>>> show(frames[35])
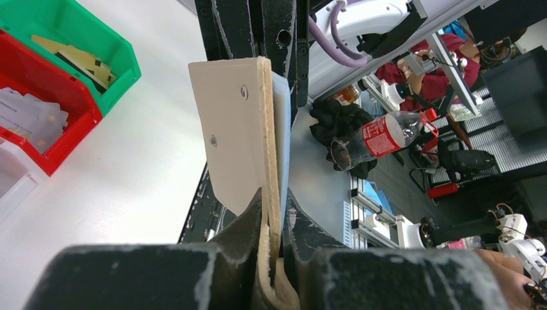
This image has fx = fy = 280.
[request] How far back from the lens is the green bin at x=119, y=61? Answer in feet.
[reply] ~1.6 feet
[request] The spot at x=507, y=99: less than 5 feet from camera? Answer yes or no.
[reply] No
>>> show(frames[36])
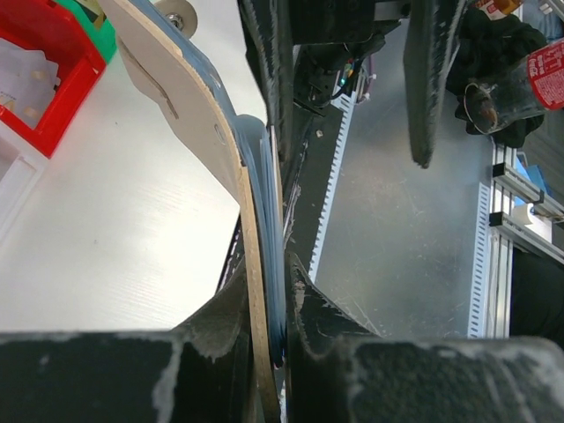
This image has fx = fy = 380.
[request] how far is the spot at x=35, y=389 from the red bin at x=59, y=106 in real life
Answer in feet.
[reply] ~1.3 feet
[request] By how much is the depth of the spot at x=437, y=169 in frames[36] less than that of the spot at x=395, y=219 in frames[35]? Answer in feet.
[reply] 1.1 feet
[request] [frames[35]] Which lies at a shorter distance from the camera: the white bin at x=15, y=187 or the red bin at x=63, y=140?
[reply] The white bin
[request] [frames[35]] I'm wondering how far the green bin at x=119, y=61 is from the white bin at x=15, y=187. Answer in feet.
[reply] ~0.9 feet
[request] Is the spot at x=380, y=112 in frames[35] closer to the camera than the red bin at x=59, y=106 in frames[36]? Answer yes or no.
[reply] No
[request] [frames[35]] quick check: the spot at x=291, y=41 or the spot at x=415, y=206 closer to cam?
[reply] The spot at x=291, y=41
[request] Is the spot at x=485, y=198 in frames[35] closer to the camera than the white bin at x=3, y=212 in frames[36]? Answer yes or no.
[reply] No
